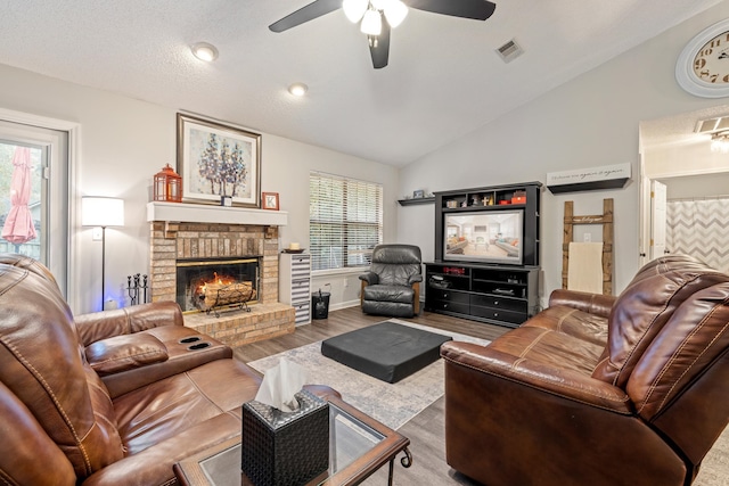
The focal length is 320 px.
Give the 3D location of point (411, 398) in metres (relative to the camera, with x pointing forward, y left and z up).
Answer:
(2.37, -0.35, -1.15)

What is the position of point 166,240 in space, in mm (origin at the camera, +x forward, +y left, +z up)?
(3432, 2111, 24)

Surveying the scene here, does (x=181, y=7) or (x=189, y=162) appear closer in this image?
(x=181, y=7)

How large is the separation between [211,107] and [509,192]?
4.21 meters

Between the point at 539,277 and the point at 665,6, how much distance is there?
10.6ft

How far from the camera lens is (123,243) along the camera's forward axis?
327cm

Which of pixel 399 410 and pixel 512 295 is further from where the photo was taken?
pixel 512 295

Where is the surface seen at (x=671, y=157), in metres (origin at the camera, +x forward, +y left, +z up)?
(4.89, -4.67, 1.30)

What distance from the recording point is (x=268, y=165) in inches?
172

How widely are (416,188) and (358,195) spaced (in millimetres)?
1168

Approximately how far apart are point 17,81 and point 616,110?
6.18m

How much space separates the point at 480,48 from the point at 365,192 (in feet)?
9.72

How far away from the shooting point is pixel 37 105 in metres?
2.79

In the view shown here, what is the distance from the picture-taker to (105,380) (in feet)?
4.86

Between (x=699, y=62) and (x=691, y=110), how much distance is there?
0.49 m

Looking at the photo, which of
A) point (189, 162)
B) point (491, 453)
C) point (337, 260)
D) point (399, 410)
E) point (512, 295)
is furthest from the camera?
point (337, 260)

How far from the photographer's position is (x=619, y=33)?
11.6 ft

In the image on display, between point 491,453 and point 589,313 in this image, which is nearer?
point 491,453

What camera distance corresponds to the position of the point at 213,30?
2631 millimetres

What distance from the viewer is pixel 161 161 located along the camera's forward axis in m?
3.49

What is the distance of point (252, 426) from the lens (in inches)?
33.4

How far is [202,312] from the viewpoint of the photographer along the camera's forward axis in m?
3.73

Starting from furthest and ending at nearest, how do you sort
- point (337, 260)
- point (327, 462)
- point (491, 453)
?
point (337, 260) > point (491, 453) > point (327, 462)
